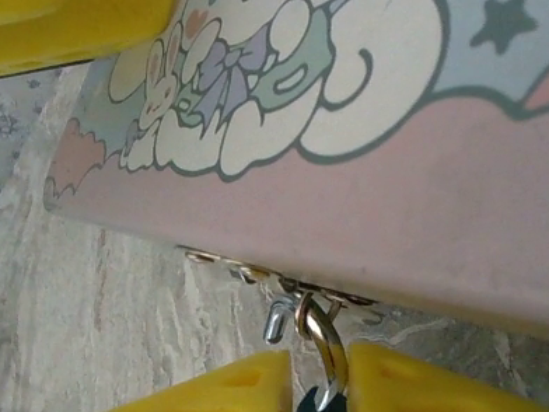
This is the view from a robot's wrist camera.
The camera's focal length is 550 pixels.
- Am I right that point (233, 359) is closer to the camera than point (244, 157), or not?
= no
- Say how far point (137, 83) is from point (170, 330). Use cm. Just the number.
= 13.4
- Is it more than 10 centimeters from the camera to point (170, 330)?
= yes
